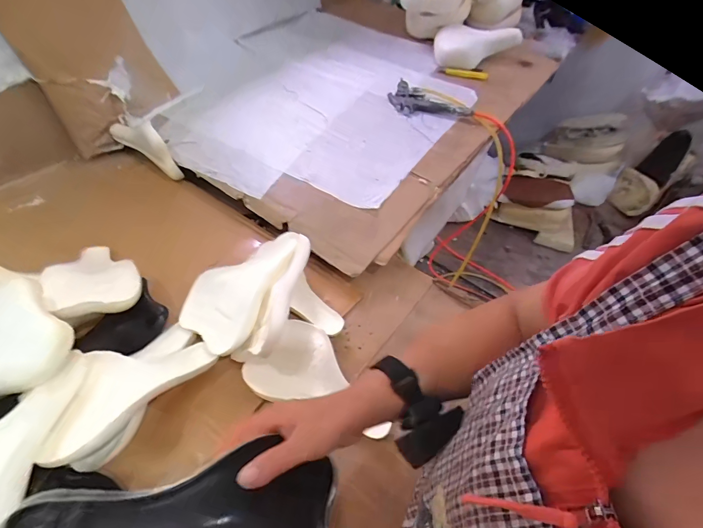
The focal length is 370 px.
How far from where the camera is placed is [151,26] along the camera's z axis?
1240 millimetres

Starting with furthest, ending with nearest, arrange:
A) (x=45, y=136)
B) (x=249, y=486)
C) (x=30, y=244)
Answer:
(x=45, y=136) → (x=30, y=244) → (x=249, y=486)

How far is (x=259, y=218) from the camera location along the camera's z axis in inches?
32.21

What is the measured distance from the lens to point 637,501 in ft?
0.573

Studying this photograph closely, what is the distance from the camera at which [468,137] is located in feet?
2.898

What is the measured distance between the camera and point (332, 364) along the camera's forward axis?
597 mm

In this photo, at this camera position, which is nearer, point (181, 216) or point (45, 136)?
point (181, 216)

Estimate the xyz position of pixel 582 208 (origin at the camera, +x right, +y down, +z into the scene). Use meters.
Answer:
(1.109, -0.266, 1.783)

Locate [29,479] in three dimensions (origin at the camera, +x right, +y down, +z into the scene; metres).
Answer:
(-0.359, 0.240, 0.414)

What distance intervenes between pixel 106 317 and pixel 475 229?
142.1cm

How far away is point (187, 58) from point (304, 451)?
1486mm

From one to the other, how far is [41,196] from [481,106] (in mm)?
1161

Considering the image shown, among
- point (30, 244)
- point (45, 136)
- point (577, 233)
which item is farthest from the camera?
point (577, 233)

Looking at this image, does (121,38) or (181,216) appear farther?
(121,38)

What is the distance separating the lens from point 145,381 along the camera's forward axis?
21.72 inches

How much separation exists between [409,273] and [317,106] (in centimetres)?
74.3

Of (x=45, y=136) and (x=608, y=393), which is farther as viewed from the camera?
(x=45, y=136)

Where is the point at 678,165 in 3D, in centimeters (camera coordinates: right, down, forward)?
(139.9, -42.3, 158.8)

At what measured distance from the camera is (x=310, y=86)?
117.1cm

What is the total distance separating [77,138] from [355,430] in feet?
3.526

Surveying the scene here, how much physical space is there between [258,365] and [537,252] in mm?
1506

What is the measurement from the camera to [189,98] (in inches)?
60.63

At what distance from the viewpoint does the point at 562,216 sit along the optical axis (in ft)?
5.521
